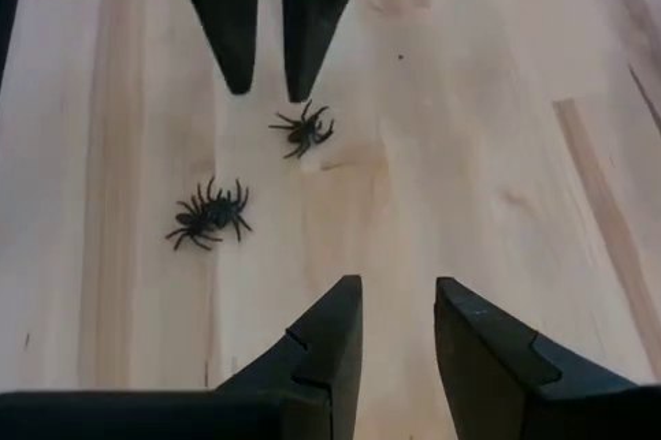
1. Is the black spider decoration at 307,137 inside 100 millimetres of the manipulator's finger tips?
no
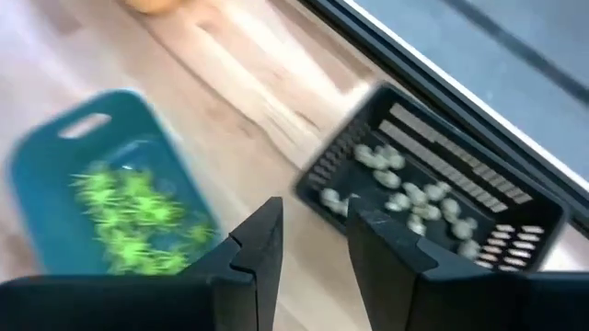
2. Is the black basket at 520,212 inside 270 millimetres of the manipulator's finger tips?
yes
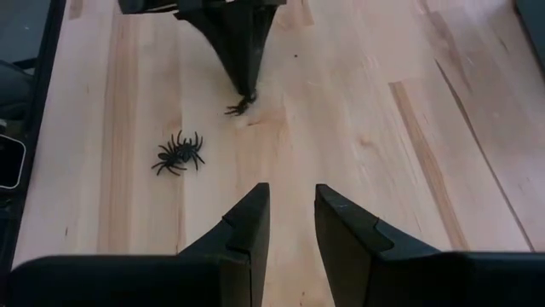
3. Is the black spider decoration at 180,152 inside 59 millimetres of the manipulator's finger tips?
no
